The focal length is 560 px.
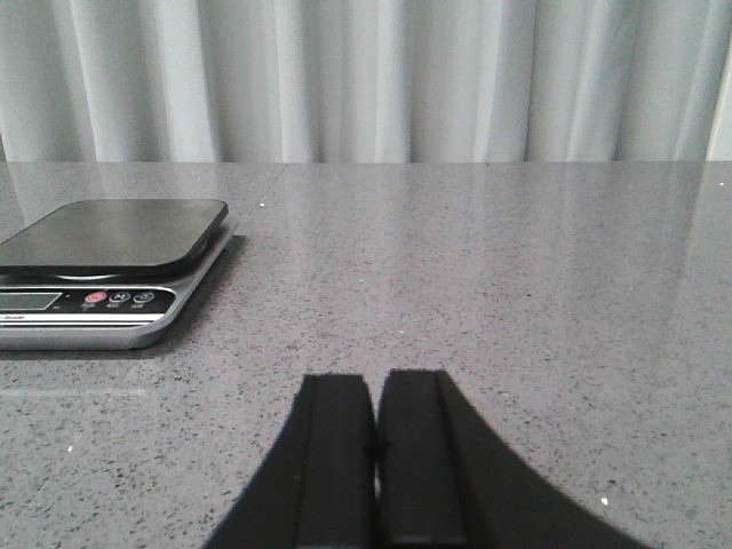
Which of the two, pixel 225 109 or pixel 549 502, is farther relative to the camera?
pixel 225 109

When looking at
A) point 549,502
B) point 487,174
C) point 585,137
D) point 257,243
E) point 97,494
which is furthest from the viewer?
point 585,137

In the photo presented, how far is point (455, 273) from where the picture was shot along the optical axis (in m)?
0.428

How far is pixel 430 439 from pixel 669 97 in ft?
2.623

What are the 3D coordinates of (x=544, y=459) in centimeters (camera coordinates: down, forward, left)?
(8.5, 24.4, -7.9)

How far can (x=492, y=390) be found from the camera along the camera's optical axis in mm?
291

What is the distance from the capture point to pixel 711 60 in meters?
0.714

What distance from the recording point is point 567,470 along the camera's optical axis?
0.238 m

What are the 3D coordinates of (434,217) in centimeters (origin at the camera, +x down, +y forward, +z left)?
(-4.3, 55.4, -7.1)

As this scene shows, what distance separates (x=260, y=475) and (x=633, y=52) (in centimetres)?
80.3

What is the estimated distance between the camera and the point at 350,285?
16.14 inches

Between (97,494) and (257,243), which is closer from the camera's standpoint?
(97,494)

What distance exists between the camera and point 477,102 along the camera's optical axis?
0.747m

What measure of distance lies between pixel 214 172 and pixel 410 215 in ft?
1.016

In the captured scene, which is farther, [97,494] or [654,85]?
[654,85]

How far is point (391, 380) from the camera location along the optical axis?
10.7 centimetres

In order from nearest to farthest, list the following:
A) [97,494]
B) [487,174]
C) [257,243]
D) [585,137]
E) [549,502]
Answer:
1. [549,502]
2. [97,494]
3. [257,243]
4. [487,174]
5. [585,137]

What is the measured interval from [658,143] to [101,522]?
78.7 centimetres

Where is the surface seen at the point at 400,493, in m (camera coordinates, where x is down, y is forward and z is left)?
(0.032, 0.077, -0.005)

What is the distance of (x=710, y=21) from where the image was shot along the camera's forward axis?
0.696 meters

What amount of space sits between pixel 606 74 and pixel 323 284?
53.0 centimetres

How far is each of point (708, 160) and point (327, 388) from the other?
82.6 cm

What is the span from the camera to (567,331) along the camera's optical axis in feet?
1.134
